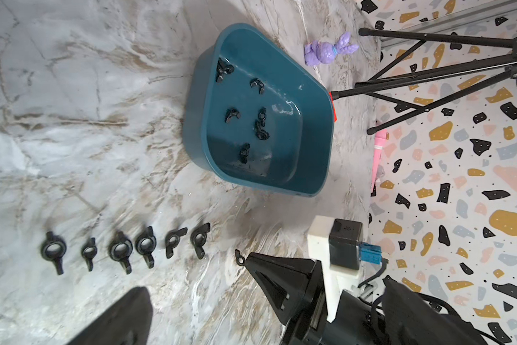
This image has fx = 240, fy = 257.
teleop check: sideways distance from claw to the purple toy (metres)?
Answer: Right by 0.093 m.
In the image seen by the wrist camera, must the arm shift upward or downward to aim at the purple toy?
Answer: Up.
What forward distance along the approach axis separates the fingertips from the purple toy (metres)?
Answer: 0.391 m.
